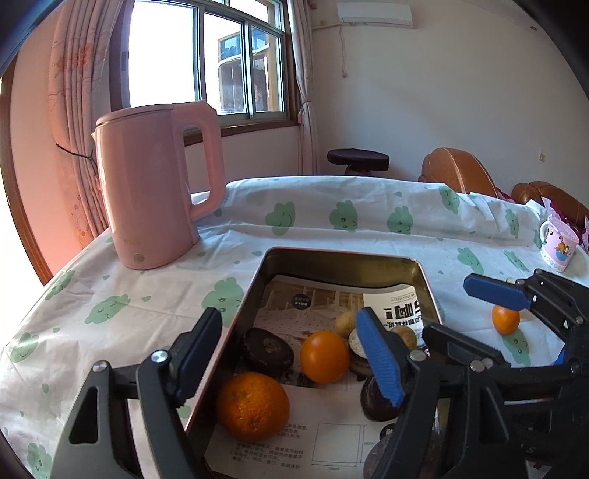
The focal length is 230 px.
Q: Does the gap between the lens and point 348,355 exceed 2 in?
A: yes
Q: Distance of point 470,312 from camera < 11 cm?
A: no
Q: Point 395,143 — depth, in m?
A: 1.980 m
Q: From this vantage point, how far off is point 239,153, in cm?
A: 140.3 cm
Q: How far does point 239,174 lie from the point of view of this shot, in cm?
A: 145.6 cm
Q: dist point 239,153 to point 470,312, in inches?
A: 59.9 in
